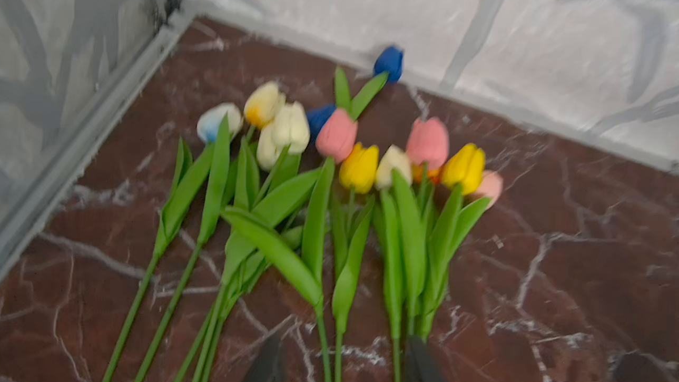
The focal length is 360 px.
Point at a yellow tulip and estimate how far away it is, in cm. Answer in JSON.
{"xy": [358, 169], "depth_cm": 33.1}
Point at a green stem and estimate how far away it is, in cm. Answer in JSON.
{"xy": [147, 277], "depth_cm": 28.2}
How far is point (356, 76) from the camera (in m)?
0.43
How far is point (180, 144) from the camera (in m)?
0.34
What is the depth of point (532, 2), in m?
0.37
